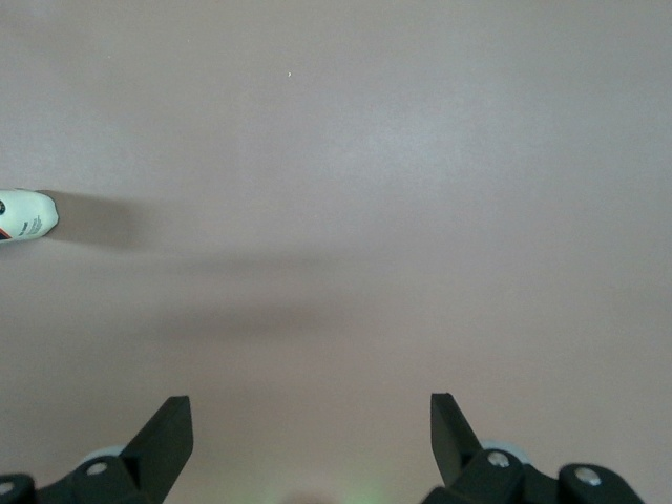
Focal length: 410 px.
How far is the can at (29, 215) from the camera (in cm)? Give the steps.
True size ≈ 6.7 cm
Edge pixels: (29, 191), (29, 239)
Size in pixels = 239 - 191 = 48 px
Distance = focal length × true size / size in pixels = 410 × 6.7 / 48 = 57.2 cm
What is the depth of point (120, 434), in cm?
67.2
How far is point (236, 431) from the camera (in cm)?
67.2
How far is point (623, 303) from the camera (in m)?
0.637
